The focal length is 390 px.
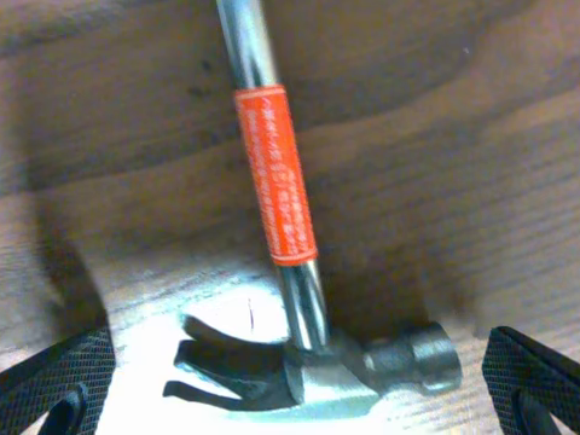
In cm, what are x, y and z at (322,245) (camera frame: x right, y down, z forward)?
(0.8, 0.7, 9.4)

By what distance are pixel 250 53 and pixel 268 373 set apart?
0.075 metres

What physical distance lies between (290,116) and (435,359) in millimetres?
65

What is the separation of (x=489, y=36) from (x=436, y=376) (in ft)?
0.252

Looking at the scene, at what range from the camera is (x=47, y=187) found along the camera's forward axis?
0.088 meters

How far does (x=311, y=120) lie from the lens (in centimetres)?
8.6

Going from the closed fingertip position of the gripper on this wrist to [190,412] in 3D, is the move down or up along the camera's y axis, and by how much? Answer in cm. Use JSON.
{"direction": "down", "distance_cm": 1.8}

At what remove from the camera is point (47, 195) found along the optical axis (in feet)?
0.290

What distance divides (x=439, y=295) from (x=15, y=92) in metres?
0.107

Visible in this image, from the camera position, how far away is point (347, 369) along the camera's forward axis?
0.091 m

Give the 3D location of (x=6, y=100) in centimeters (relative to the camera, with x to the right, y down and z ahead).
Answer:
(-6.0, -2.5, 8.3)

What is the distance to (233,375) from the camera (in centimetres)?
9.9

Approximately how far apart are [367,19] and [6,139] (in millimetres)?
81

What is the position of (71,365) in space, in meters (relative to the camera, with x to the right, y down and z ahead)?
(-0.044, 0.030, 0.080)

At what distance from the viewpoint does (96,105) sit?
0.083m

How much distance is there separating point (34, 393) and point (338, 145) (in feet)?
0.248

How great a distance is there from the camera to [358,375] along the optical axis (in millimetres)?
91

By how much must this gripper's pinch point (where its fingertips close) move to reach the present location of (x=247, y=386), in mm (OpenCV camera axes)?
(-12, 8, 4)

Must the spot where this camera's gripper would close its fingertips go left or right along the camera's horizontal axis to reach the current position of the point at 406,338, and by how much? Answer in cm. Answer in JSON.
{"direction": "right", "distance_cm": 2.7}

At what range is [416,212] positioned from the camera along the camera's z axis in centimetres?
9.2

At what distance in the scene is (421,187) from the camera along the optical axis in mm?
91

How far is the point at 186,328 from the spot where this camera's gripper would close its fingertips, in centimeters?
2.8
